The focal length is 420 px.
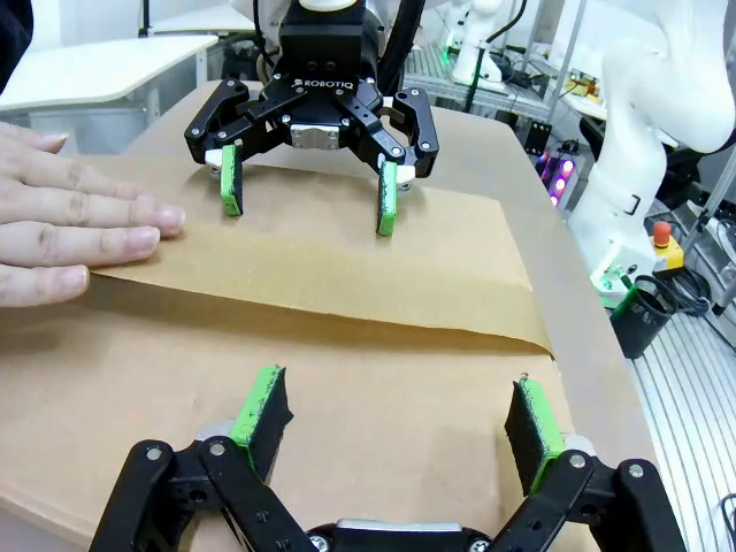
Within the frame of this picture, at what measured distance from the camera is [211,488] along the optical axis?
0.088m

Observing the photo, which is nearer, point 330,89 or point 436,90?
point 330,89

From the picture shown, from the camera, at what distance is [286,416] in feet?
0.466

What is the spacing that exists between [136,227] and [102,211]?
0.018 m

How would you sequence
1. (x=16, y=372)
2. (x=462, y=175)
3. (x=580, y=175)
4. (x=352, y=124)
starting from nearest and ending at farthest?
(x=16, y=372) < (x=352, y=124) < (x=462, y=175) < (x=580, y=175)

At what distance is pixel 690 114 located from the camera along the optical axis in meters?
0.386

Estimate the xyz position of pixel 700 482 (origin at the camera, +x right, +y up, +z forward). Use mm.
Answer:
(434, -262, 372)

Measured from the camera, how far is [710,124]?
0.373m

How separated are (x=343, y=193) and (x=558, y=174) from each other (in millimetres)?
2140

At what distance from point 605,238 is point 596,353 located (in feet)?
1.029

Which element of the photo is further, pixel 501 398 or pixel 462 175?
pixel 462 175

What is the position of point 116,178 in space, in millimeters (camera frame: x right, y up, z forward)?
(-172, 70, 242)

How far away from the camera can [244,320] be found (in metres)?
0.186

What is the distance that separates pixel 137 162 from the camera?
260mm

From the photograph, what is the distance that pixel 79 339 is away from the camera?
147 mm

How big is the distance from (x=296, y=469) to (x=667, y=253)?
0.782 metres

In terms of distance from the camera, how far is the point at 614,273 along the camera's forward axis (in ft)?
1.951

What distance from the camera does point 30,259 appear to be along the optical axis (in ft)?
0.428

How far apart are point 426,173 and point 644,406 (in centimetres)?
46.9

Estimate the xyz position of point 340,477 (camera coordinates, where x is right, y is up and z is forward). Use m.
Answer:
(-0.010, -0.069, 0.136)

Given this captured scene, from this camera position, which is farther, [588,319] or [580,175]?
[580,175]

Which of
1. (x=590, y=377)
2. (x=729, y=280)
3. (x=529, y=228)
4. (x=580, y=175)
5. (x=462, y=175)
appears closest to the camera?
(x=590, y=377)

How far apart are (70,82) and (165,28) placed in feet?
2.855
